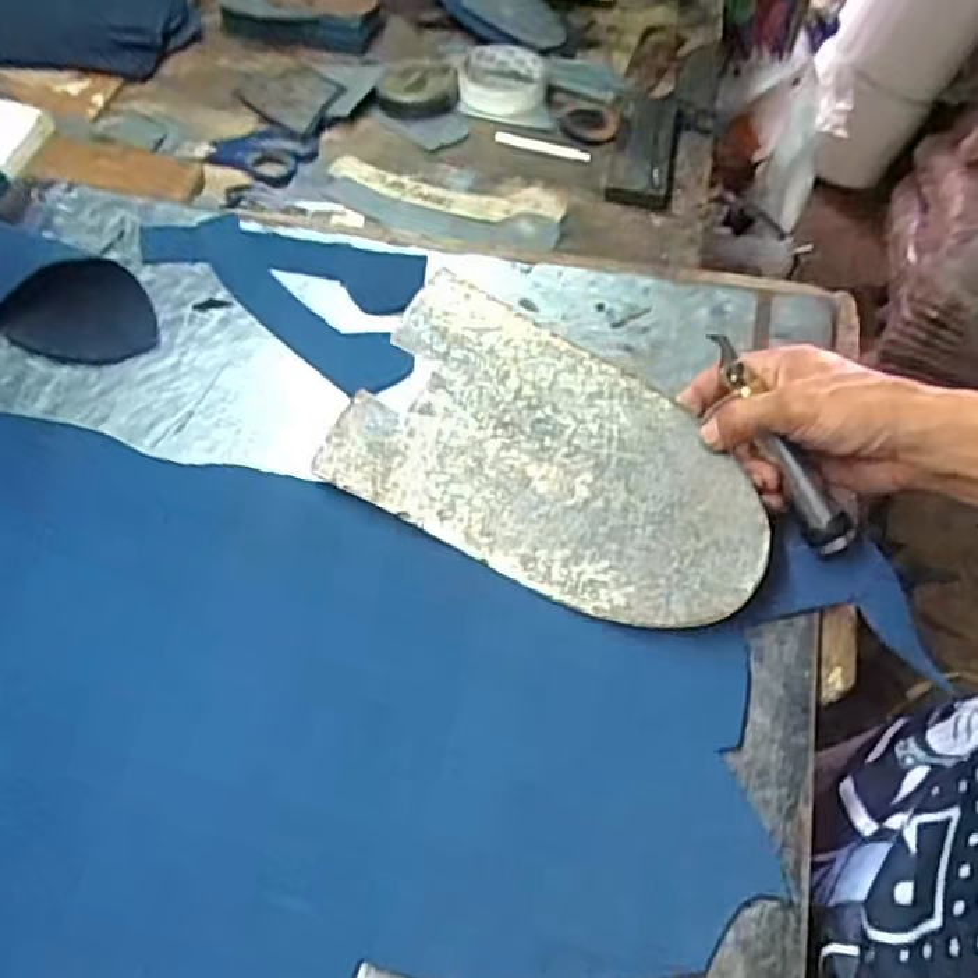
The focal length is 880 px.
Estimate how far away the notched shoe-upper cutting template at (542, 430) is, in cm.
52.2
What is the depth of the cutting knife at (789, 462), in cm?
50.3
